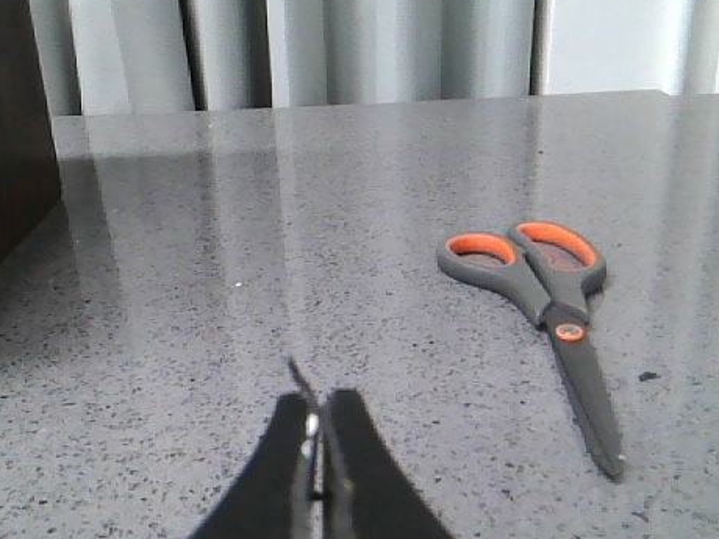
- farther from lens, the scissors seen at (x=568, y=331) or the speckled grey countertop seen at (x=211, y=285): The speckled grey countertop.
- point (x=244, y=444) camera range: 0.270 meters.
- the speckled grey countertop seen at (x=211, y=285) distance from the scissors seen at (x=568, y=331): 0.174 meters.
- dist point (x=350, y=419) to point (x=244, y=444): 0.175 meters.
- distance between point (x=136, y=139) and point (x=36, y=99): 0.180 meters.
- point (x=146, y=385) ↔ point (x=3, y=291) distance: 0.128 meters.
